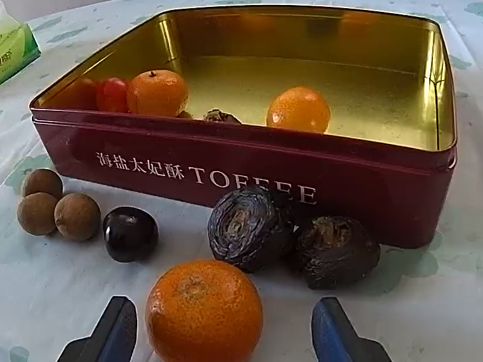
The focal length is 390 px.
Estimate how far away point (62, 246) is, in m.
0.194
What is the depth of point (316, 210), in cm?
16.7
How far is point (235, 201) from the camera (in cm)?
16.1
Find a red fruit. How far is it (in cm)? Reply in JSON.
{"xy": [112, 91], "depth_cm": 26.4}
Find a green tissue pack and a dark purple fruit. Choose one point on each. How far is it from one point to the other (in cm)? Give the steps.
Green tissue pack: pixel (0, 46), depth ≈ 41.0 cm
Dark purple fruit: pixel (129, 229), depth ≈ 16.9 cm
Difference in the image plane ≈ 33.1 cm
Depth difference = 41.0 - 16.9 = 24.1 cm
Straight-line distance = sqrt(difference in the image plane^2 + depth difference^2) = sqrt(33.1^2 + 24.1^2) = 40.9 cm
